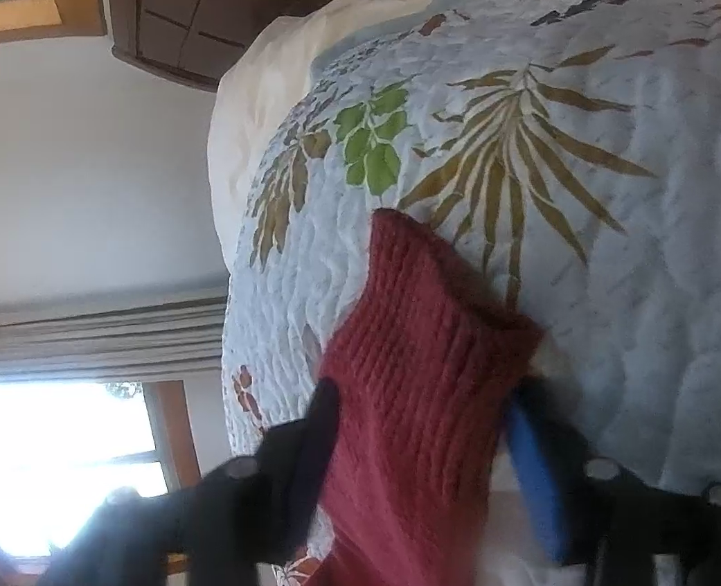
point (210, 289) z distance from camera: 1.9 metres.
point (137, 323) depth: 1.7 metres.
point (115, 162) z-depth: 1.7 metres.
